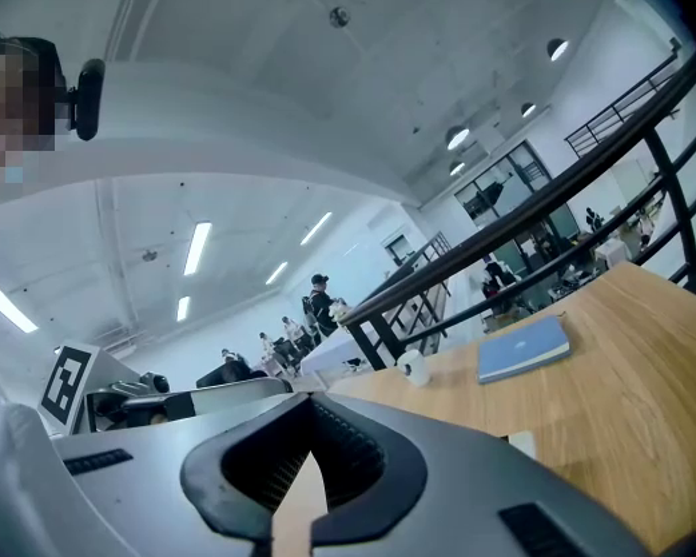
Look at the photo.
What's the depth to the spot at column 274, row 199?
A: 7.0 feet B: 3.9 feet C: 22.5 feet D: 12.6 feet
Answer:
D
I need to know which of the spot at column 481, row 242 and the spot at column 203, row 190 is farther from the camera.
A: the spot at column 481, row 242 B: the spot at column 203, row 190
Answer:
B
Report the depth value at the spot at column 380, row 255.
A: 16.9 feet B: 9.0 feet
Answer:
A
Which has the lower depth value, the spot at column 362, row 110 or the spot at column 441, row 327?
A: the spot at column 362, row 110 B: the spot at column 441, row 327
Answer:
B
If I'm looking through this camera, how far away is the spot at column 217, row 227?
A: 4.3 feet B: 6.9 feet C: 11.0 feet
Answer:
C
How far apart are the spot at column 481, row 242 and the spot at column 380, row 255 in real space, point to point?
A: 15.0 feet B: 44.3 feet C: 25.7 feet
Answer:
A
